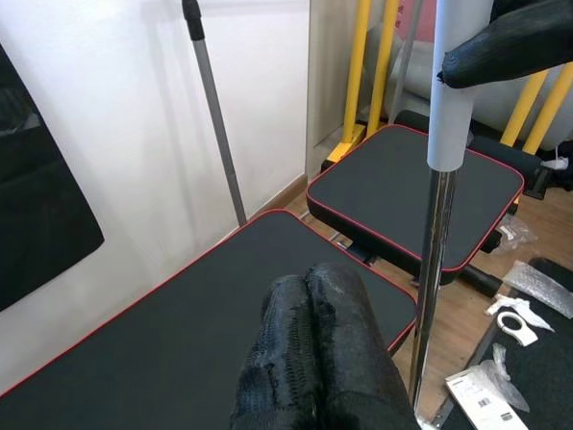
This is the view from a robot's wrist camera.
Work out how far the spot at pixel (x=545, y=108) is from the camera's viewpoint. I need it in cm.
116.9cm

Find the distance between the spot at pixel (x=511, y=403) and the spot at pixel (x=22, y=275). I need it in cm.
101.7cm

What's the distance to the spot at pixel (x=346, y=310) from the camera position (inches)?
2.9in

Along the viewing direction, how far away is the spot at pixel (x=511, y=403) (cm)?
85.1cm

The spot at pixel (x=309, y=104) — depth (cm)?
116.5cm

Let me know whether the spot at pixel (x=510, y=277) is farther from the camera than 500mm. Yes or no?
Yes

